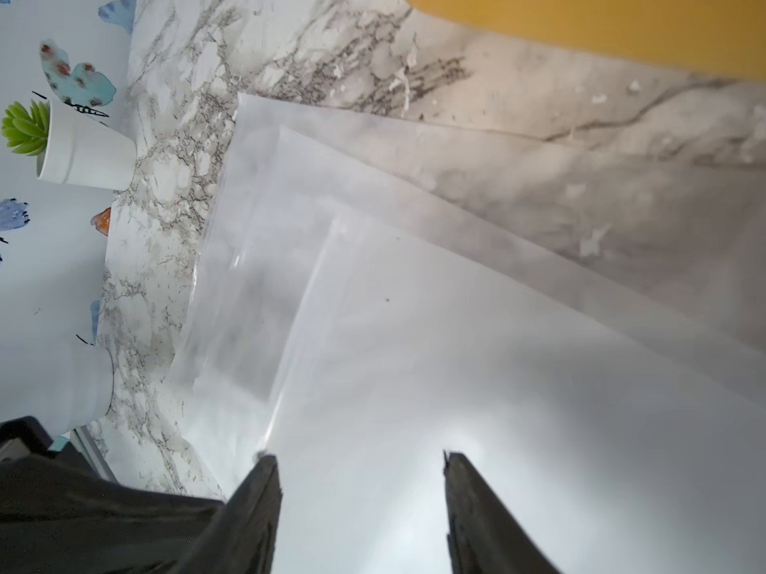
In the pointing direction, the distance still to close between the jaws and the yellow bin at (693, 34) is 6.4 centimeters.
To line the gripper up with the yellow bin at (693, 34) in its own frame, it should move 10.6 centimeters right and 10.9 centimeters up.
